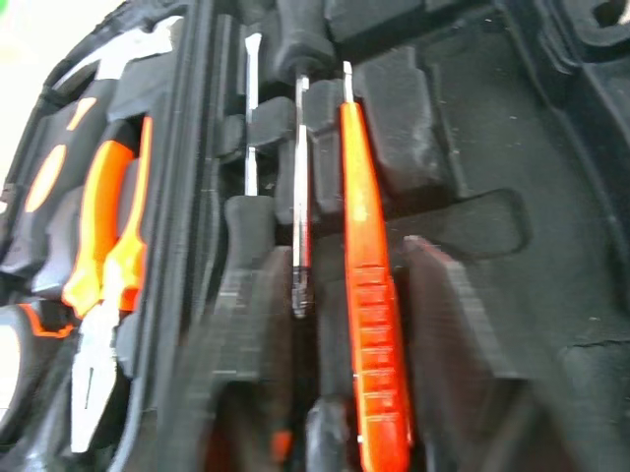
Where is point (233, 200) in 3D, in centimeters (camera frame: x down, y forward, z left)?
(-1.3, 13.4, 2.8)

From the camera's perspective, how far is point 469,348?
0.067 metres

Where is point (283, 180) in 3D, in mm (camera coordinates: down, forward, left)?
(-19, 133, 11)

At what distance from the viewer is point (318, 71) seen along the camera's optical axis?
14.9 centimetres

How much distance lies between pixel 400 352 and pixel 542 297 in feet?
0.123

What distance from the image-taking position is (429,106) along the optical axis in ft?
0.377

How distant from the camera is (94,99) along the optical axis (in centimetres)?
20.9

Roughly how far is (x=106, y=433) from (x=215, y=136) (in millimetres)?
115

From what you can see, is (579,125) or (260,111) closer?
(579,125)

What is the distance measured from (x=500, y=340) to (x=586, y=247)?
0.158 feet

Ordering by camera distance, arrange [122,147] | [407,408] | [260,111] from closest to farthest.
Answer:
[407,408] → [260,111] → [122,147]

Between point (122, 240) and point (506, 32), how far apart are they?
0.157 m

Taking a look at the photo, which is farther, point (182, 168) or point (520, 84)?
point (182, 168)

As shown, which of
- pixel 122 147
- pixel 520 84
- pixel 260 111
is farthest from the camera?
pixel 122 147

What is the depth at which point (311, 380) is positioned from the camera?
0.343 feet

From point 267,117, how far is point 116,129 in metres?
0.097

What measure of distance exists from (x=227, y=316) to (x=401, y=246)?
62 millimetres

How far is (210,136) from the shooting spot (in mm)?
157

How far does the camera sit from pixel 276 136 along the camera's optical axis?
138 mm

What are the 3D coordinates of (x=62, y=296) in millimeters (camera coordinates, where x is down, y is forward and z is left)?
(27, 171, 112)

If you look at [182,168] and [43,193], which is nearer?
[182,168]

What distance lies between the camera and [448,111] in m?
0.126

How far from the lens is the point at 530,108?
4.49 inches
